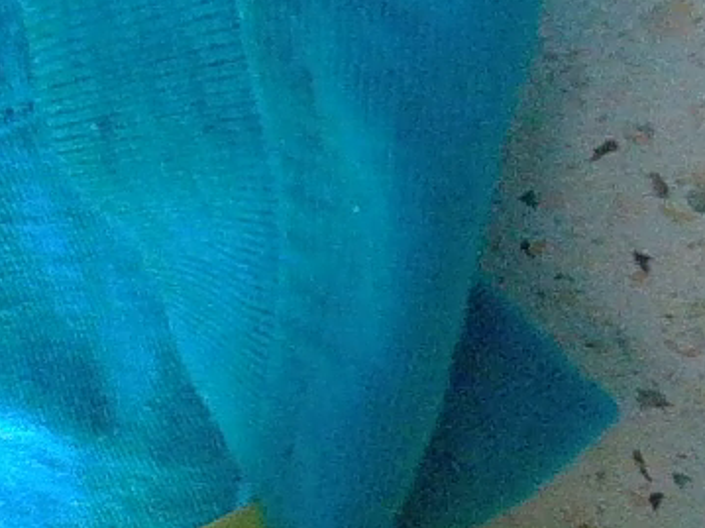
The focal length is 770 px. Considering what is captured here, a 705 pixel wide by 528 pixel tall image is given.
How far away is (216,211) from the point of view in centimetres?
8.2

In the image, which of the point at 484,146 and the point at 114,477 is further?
the point at 114,477

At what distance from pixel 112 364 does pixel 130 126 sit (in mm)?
33

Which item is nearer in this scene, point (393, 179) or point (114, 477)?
point (393, 179)

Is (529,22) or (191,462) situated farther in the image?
(191,462)

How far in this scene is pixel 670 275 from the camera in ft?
0.237

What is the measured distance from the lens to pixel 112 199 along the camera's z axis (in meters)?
0.088

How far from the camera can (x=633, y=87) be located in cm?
6.9

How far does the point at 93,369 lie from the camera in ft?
0.328

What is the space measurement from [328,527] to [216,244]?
0.031 m

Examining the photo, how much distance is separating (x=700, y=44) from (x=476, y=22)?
1.9cm

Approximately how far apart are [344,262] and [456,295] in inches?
0.43

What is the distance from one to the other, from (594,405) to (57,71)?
6.8cm

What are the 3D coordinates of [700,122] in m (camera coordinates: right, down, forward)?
(0.030, -0.012, 0.068)

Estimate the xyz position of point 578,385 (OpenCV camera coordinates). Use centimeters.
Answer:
(2.2, 1.2, 7.8)

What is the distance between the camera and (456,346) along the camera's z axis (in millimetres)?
81

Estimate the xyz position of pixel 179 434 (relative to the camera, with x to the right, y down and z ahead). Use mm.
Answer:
(-22, 22, 98)

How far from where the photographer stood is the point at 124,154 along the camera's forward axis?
0.085 metres

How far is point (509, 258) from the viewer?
3.06 inches

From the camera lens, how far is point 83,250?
9.6cm
